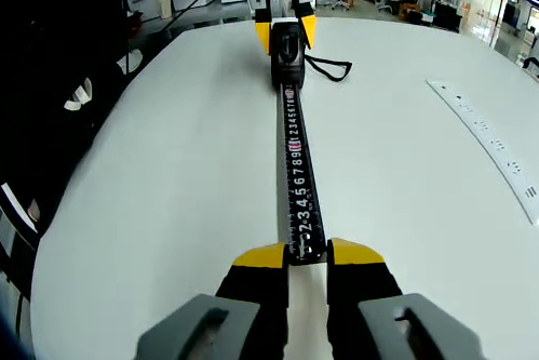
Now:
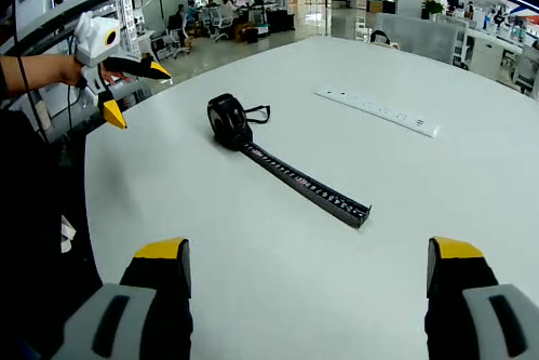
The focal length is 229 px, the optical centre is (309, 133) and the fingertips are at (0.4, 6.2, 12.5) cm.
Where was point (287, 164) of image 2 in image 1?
[303, 122]
